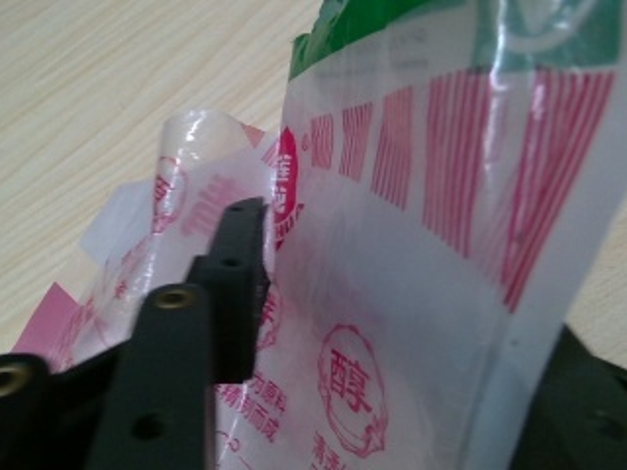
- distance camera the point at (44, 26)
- Depth: 25.3 centimeters.
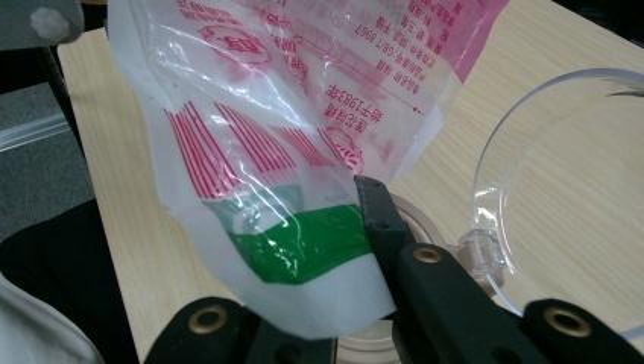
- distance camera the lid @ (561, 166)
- Depth: 29.2 centimeters.
